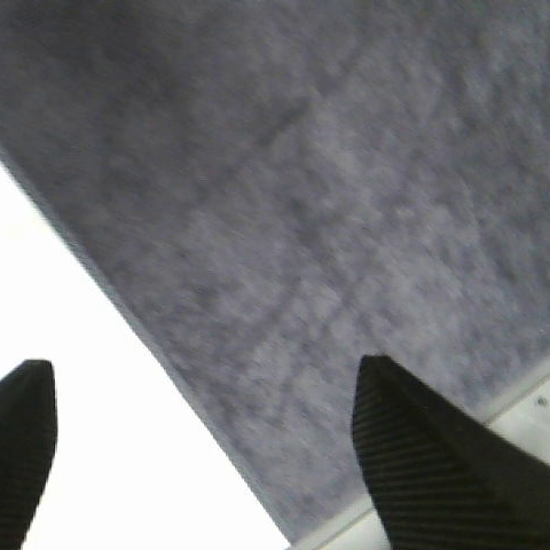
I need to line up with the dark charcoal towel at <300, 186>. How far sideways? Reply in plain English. Taken left-right from the claw, the dark charcoal towel at <300, 186> is located 4.8 centimeters right.
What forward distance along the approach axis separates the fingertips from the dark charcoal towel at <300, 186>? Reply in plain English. The remaining forward travel before the fingers are even with the dark charcoal towel at <300, 186> is 16.0 centimeters.
